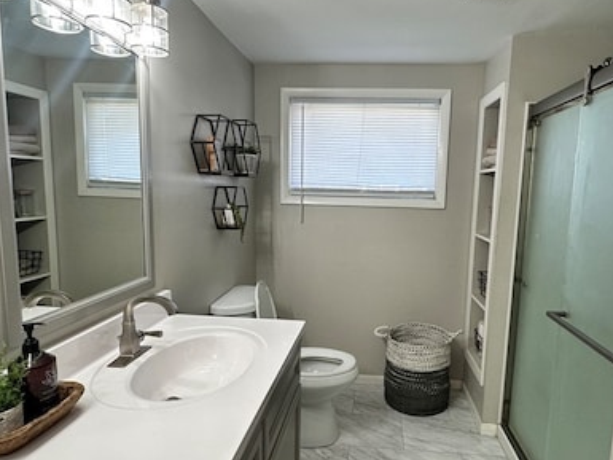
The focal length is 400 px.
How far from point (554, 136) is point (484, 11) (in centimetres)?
65

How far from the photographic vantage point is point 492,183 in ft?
8.05

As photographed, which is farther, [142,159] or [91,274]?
[142,159]

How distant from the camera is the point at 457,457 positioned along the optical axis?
6.70 feet

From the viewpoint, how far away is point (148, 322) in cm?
154

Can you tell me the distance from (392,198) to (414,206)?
0.17 m

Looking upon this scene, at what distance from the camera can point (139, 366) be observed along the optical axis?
3.95 feet

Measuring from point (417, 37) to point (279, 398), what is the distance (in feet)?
6.31

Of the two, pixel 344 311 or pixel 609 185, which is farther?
pixel 344 311

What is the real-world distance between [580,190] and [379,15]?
1199 mm

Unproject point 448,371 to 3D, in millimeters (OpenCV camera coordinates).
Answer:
(945, 936, 2511)

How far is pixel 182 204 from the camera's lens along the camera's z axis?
6.07 ft

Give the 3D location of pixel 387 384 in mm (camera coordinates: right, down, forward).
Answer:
(562, 1043, 2604)

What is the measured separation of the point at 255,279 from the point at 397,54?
1.75 meters

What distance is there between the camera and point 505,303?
2.13 m

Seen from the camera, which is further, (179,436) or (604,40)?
(604,40)

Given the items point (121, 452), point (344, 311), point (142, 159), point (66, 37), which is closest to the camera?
point (121, 452)

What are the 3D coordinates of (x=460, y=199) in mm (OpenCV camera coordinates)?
(1069, -200, 2648)

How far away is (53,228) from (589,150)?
5.93ft

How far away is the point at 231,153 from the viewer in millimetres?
2279

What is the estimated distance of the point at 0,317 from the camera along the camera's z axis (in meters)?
0.98

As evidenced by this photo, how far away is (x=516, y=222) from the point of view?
2.07 meters

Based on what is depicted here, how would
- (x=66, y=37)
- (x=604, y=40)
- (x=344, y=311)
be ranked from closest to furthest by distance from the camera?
(x=66, y=37) → (x=604, y=40) → (x=344, y=311)
